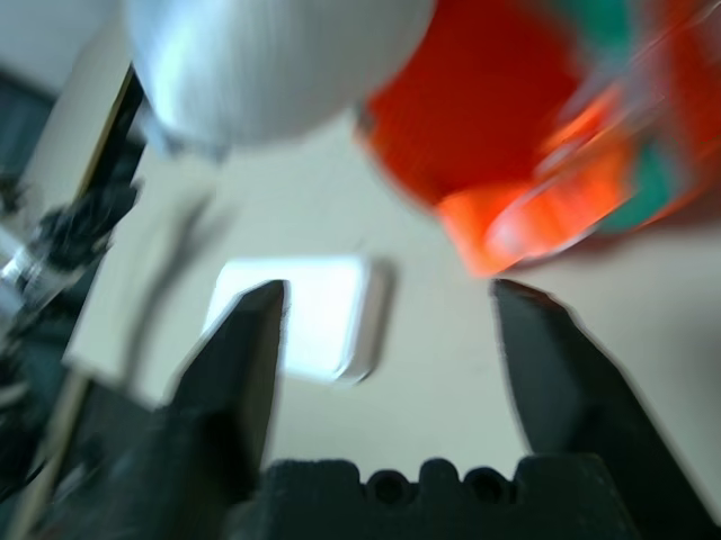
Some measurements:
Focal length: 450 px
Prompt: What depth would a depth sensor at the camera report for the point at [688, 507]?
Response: 2.5 inches

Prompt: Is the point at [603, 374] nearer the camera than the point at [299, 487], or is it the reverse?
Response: the point at [299, 487]

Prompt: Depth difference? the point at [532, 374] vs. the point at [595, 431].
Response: 0.9 inches

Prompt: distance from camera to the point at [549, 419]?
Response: 3.6 inches

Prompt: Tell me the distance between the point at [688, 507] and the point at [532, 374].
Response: 1.6 inches

